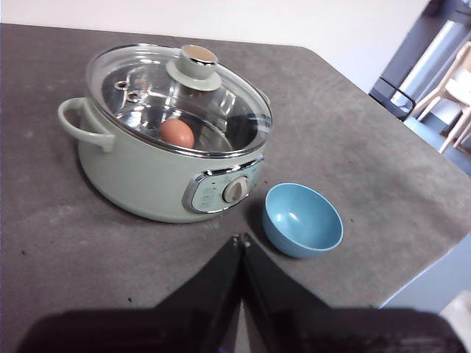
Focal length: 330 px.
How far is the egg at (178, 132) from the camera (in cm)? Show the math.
True span ~ 5.0 cm
Edge pixels: (159, 128), (194, 136)
Apparent span = sqrt((194 - 159)**2 + (136 - 128)**2) = 36 px
Distance = focal length * true span / apparent span = 330 * 5.0 / 36 = 45.8 cm
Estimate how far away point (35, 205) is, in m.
0.400
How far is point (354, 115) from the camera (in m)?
0.903
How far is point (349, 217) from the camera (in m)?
0.584
